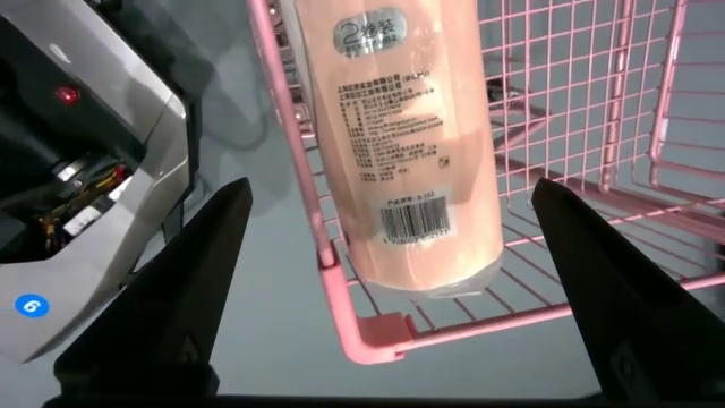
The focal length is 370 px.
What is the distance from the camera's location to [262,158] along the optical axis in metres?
0.786

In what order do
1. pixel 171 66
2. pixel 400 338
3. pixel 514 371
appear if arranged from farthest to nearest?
pixel 514 371
pixel 171 66
pixel 400 338

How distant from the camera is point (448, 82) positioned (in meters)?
0.148

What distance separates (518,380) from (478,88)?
1.414 metres

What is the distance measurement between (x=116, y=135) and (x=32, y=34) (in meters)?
0.160

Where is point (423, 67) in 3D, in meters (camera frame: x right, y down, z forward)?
(0.025, -0.053, 0.143)

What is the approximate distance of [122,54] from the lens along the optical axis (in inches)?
21.17

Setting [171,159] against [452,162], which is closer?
[452,162]

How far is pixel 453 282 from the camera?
17.9 centimetres

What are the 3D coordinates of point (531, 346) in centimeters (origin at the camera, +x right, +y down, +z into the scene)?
(58.2, 47.9, 124.2)

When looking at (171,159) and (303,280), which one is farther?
(303,280)

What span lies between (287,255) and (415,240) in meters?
0.740

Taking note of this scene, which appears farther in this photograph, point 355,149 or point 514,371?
point 514,371

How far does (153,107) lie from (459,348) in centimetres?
105.1

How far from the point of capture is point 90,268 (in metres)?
0.645

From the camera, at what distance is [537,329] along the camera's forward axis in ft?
3.995

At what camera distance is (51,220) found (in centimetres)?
69.6

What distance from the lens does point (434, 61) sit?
0.143 meters

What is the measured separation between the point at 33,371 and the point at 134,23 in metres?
0.738

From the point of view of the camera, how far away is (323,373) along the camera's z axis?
41.78 inches

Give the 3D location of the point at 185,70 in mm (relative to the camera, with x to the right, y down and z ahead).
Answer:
(-332, -255, 707)

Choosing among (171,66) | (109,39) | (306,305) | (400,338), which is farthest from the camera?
(306,305)

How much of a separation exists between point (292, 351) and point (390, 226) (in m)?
0.942
